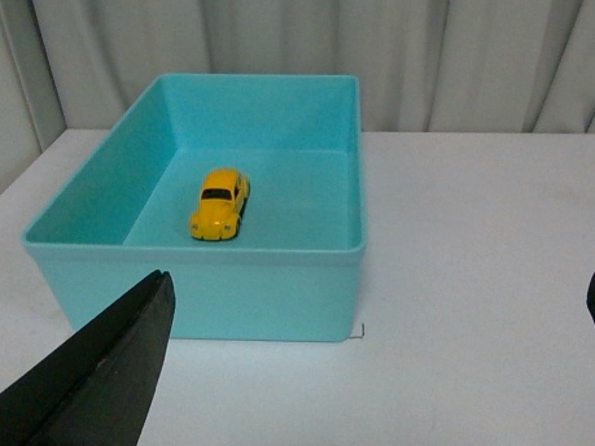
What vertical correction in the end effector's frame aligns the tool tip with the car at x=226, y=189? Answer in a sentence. In the gripper's own frame, the vertical correction needed to align with the car at x=226, y=189 is 0.202 m down.
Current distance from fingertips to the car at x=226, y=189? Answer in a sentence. The separation between the fingertips and the car at x=226, y=189 measures 0.415 m.
